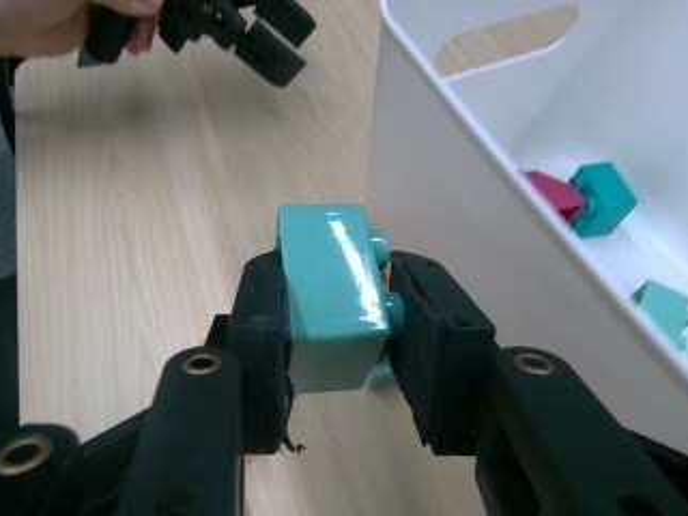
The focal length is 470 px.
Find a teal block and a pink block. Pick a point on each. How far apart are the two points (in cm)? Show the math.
Teal block: at (611, 201), depth ≈ 25.2 cm
Pink block: at (562, 196), depth ≈ 25.7 cm
Offset across the image ≈ 2.5 cm
Depth offset = 25.7 − 25.2 = 0.5 cm
Total distance = √(offset across the image² + depth offset²) = √(2.5² + 0.5²) = 2.5 cm
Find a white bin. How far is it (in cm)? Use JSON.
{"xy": [633, 97], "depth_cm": 26.0}
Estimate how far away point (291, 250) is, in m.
0.10
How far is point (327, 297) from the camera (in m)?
0.09
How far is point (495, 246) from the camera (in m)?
0.14
